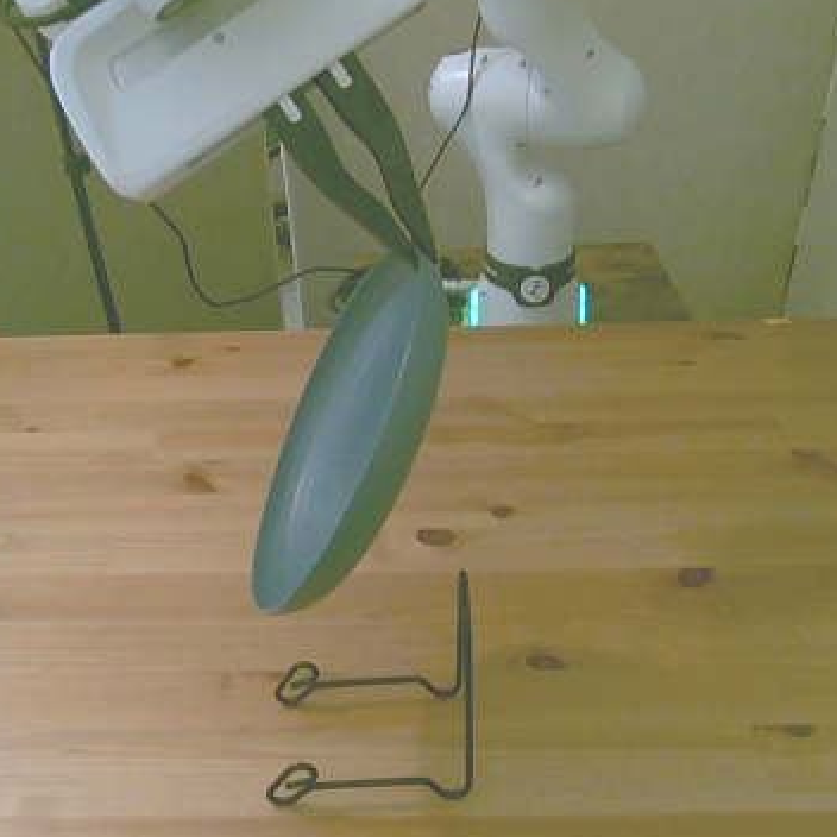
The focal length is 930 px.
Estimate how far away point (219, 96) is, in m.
0.409
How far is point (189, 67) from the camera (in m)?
0.407
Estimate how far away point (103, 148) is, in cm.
40.7
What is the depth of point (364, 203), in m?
0.427
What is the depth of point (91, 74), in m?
0.403
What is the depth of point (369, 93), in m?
0.421
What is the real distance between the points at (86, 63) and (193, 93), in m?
0.047
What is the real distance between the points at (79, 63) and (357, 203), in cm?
13.4
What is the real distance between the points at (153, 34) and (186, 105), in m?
0.034
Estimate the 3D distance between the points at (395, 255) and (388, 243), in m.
0.006
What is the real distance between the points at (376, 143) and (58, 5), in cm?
14.7
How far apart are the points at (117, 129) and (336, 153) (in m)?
0.097
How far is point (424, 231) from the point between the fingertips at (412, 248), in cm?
1.4
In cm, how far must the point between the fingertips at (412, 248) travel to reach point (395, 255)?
1.5
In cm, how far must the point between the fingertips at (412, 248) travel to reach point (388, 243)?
1.6
